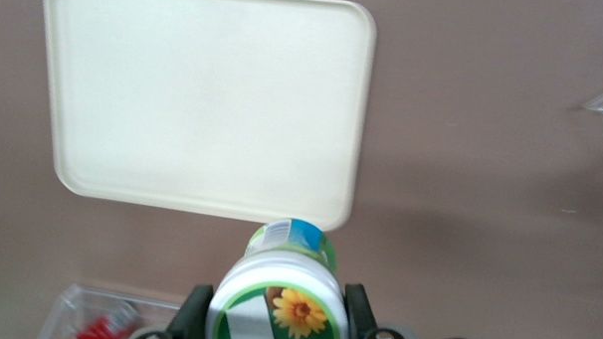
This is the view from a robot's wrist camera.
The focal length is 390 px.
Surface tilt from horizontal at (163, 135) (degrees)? 0
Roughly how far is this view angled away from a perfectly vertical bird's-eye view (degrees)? 16
